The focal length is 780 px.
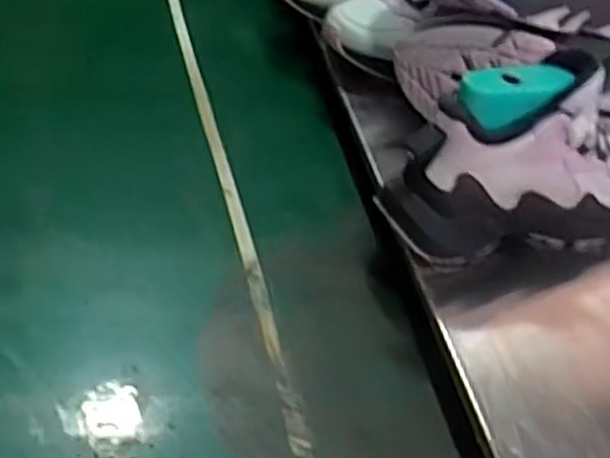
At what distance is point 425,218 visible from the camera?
560mm

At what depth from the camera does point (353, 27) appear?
0.695 meters

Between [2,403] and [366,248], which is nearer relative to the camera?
[2,403]

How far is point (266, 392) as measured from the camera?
510 millimetres

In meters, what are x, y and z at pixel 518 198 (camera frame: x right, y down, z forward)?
(0.142, -0.023, 0.561)

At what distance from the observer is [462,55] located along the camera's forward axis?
642 millimetres

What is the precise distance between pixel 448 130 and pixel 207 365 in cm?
21.8

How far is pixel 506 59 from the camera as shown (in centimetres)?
64.2

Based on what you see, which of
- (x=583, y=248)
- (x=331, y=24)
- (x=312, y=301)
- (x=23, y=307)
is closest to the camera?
(x=23, y=307)

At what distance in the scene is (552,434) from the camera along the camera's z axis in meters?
0.507

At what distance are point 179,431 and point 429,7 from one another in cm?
44.3

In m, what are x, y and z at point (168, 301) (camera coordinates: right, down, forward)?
(-0.096, 0.050, 0.546)

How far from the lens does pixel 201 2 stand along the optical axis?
1.015 m

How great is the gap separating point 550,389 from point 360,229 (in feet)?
0.596

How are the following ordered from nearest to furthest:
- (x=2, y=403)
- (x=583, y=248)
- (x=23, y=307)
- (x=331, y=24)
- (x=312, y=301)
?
(x=2, y=403) → (x=23, y=307) → (x=312, y=301) → (x=583, y=248) → (x=331, y=24)

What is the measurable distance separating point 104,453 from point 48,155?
26.4 cm

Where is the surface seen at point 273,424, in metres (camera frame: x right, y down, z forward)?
(-0.021, 0.117, 0.494)

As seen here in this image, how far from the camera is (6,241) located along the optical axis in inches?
21.54

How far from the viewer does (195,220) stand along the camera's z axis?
1.993 feet

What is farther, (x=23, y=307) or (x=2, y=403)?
(x=23, y=307)

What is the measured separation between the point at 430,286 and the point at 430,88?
0.579ft

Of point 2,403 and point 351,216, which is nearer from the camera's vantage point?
point 2,403

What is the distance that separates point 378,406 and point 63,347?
0.679 feet
